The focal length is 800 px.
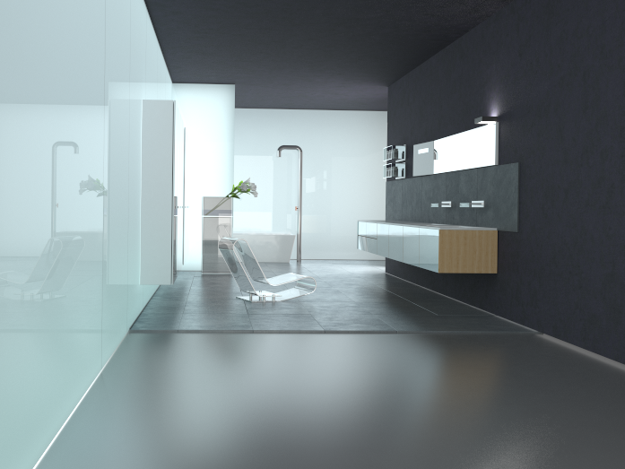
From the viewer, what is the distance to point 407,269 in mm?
14542

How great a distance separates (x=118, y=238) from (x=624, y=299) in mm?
4486

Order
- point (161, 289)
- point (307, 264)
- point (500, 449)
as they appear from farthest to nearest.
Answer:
point (307, 264) > point (161, 289) > point (500, 449)

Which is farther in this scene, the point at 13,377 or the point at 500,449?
the point at 500,449

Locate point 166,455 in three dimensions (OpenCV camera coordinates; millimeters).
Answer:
(-778, 1173, 4216)

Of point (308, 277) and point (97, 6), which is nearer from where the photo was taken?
point (97, 6)

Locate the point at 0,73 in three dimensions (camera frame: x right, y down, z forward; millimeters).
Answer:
(-1277, -661, 3166)

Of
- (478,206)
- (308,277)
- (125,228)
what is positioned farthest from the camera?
(308,277)

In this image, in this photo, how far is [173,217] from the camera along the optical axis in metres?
9.44

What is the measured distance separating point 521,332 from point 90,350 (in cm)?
497

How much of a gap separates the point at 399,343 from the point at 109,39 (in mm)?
3984

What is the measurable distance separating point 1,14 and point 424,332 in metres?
6.34

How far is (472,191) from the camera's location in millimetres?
10915

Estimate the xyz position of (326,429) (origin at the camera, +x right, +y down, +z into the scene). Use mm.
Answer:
(83, 1166, 4813)

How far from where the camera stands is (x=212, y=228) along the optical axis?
1515cm

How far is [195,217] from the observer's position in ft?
52.1

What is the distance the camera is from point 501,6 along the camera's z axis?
32.1ft

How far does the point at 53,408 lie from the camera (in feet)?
14.3

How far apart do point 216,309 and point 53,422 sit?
565 centimetres

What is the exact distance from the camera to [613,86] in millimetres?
7166

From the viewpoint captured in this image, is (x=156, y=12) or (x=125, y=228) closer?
(x=125, y=228)

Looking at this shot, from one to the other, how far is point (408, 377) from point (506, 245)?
383 cm

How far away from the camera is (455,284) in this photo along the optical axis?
1167 cm
